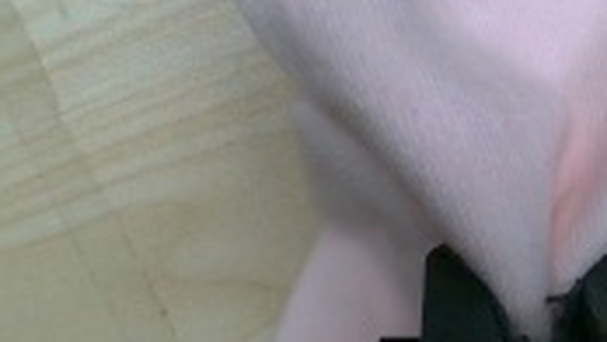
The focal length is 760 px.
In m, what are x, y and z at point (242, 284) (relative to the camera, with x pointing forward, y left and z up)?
(0.144, 0.011, -0.021)

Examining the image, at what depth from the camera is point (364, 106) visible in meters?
0.086

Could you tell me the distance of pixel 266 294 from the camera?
14.3 centimetres

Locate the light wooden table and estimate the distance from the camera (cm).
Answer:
[33, 141], 15.0 cm

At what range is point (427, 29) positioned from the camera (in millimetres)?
84

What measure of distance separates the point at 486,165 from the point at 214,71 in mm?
72

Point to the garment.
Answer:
(504, 54)

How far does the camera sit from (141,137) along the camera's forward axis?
146 mm

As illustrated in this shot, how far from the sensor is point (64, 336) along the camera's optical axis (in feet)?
0.492

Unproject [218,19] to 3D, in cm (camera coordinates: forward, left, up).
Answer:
(14.3, 1.4, 2.6)

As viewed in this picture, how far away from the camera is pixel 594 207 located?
0.274 ft

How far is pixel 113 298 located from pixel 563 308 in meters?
0.090

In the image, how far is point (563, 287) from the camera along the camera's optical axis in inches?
3.41

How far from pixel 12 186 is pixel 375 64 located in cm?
9.0

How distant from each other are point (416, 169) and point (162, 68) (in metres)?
0.073

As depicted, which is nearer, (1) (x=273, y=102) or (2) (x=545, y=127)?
(2) (x=545, y=127)

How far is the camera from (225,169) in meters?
0.144

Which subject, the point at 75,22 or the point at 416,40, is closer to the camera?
the point at 416,40
